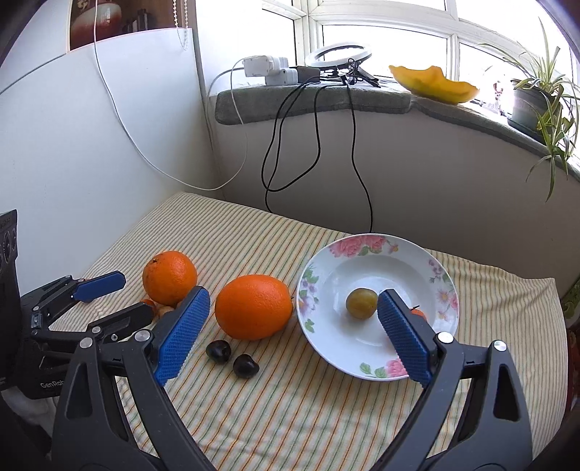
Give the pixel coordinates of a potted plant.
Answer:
(533,105)

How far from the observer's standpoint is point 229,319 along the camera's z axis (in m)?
0.185

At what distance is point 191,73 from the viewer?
391 mm

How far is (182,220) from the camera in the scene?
37.7 centimetres

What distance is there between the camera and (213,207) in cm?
39.9

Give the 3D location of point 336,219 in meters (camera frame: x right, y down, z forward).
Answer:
(0.101, -0.024, 0.500)

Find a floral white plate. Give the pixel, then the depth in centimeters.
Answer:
(366, 348), 18.3 centimeters

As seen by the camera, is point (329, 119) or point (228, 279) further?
point (329, 119)

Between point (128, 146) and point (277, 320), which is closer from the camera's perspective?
point (277, 320)

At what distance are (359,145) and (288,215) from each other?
24.9 cm

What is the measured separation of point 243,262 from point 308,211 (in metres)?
0.264

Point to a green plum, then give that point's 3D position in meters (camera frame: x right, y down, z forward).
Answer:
[361, 303], at (0.068, 0.072, 0.202)

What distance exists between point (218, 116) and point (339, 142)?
287 millimetres

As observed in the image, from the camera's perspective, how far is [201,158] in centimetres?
51.6

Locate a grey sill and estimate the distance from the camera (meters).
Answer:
(309, 98), 0.356 meters

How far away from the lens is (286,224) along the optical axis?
1.138ft

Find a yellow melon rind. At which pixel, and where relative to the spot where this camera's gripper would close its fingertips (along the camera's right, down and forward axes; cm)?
(433, 83), offset (22.8, -27.2, 11.8)

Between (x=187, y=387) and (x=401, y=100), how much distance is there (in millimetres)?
484

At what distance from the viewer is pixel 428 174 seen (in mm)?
345

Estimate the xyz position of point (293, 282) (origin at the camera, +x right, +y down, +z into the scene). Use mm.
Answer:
(2, 63, 266)

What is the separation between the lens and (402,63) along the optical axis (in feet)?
2.462

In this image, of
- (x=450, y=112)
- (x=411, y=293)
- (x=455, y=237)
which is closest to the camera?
(x=411, y=293)
